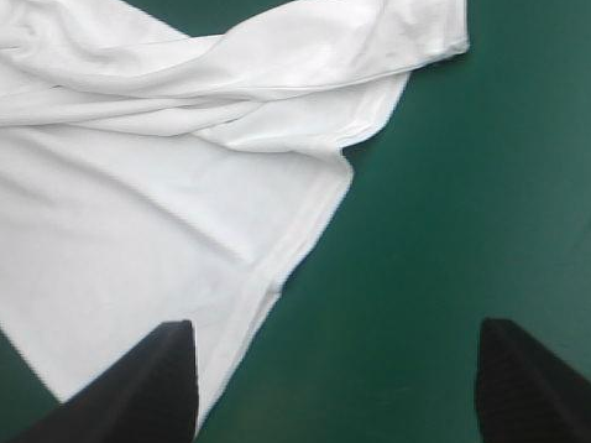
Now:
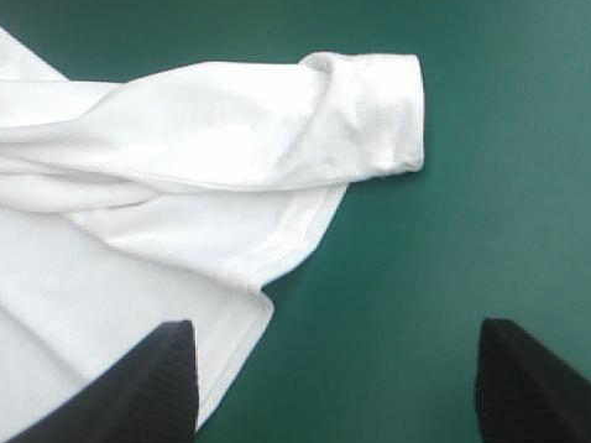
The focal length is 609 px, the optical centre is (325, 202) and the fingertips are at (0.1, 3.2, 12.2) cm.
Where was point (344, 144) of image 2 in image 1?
[402, 40]
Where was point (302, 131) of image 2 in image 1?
[369, 35]
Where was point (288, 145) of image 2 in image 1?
[359, 48]
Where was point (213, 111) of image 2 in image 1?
[301, 34]
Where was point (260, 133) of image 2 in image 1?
[337, 44]
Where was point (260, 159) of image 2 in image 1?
[338, 63]
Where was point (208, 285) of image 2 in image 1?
[304, 164]
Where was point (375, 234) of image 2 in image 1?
[432, 106]
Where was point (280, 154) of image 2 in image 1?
[353, 56]
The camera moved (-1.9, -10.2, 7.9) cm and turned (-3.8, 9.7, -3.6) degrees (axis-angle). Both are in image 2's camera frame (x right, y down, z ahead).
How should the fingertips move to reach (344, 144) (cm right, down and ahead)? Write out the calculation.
Match in image 1: (402, 40)
Lens distortion: small
Corrected for the turn = (402, 40) rotated by (3.8, -9.7, 3.6) degrees = (310, -1)
Shift in y = -1 - 144 = -145 px
Pixels from centre = -1 - 202 = -203 px
Depth = (focal length * move down - pixels from centre * move ahead) / shift = (609 * (-10.2) - (-203) * 7.9) / (-145) = (-6211.8 - (-1603.7)) / (-145) = -4608.1 / (-145) = 31.8 cm
Right of the camera = (x - centre x) * depth / focal length = (344 - 325) * 31.8 / 609 = 1.0 cm
Down from the camera = (y - centre y) * depth / focal length = (144 - 202) * 31.8 / 609 = -3.0 cm
Offset = (right, down, depth) - fingertips = (1.0, -3.0, 31.8) - (0.1, 3.2, 12.2) = (0.9, -6.2, 19.6) cm
Between the fingers? no
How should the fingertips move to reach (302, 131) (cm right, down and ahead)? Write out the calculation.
Match in image 1: (369, 35)
Lens distortion: small
Corrected for the turn = (369, 35) rotated by (3.8, -9.7, 3.6) degrees = (277, -10)
Shift in y = -10 - 131 = -141 px
Pixels from centre = -10 - 202 = -212 px
Depth = (focal length * move down - pixels from centre * move ahead) / shift = (609 * (-10.2) - (-212) * 7.9) / (-141) = (-6211.8 - (-1674.8)) / (-141) = -4537 / (-141) = 32.2 cm
Right of the camera = (x - centre x) * depth / focal length = (302 - 325) * 32.2 / 609 = -1.2 cm
Down from the camera = (y - centre y) * depth / focal length = (131 - 202) * 32.2 / 609 = -3.8 cm
Offset = (right, down, depth) - fingertips = (-1.2, -3.8, 32.2) - (0.1, 3.2, 12.2) = (-1.3, -7.0, 20.0) cm
Between the fingers? no
